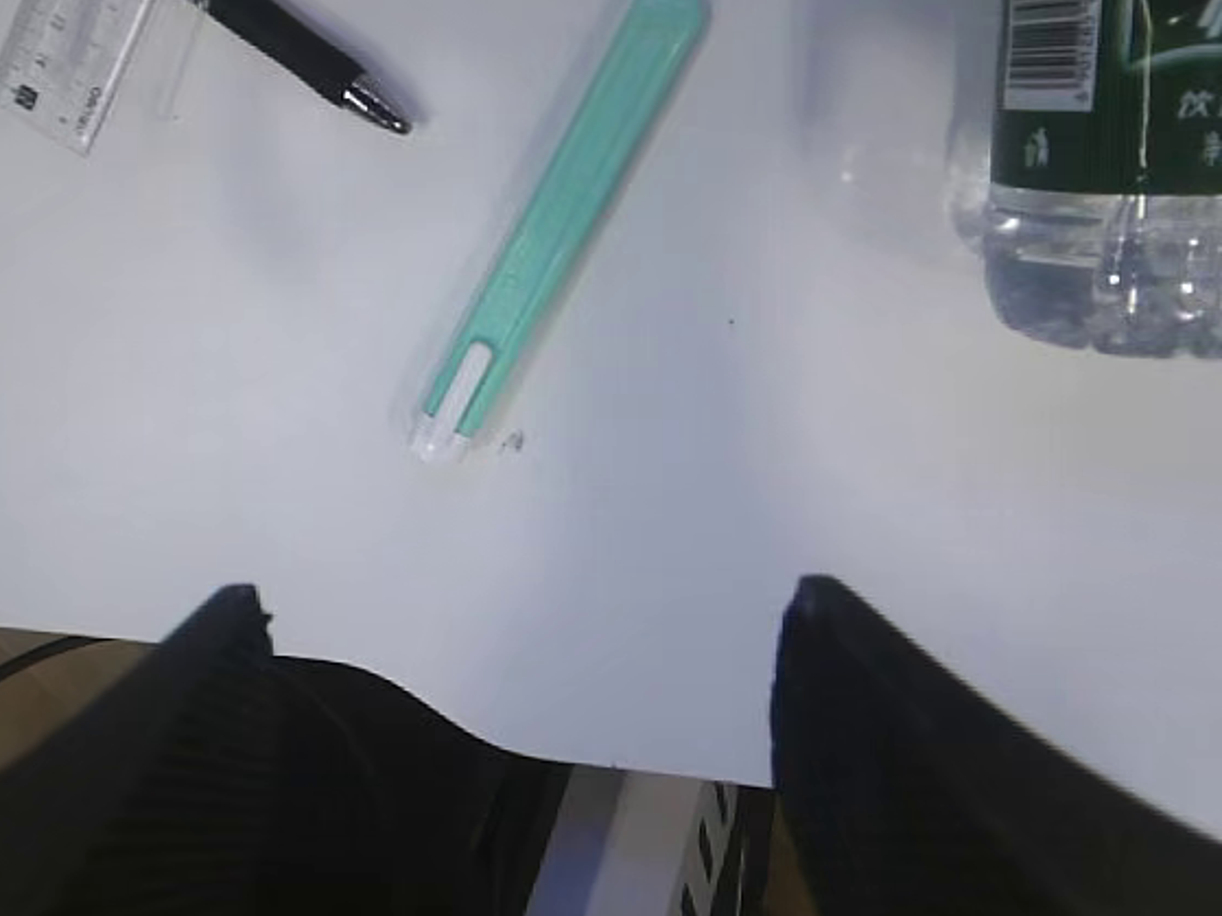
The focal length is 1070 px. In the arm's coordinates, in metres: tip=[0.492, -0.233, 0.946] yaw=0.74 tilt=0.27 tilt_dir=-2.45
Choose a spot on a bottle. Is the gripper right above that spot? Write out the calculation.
Bottle: at (1102, 230)
Spot straight below the gripper: (676, 247)
Offset right in the picture ≈ 0.077 m
Offset up in the picture ≈ 0.023 m
Picture right, in the arm's axes = (cos(yaw), sin(yaw)) = (cos(0.74), sin(0.74)) = (0.738, 0.674)
Picture up, in the arm's axes = (-sin(yaw), cos(yaw)) = (-0.674, 0.738)
Move = offset right × picture right + offset up × picture up = 0.077 × (0.738, 0.674) + 0.023 × (-0.674, 0.738) = (0.041, 0.069) m
Target = tip + move = (0.492, -0.233) + (0.041, 0.069) = (0.533, -0.164) m
Length of the move = √(0.041² + 0.069²) = 0.080 m
Lined up (within 0.02 m)? 0.080 ≥ 0.02, so no
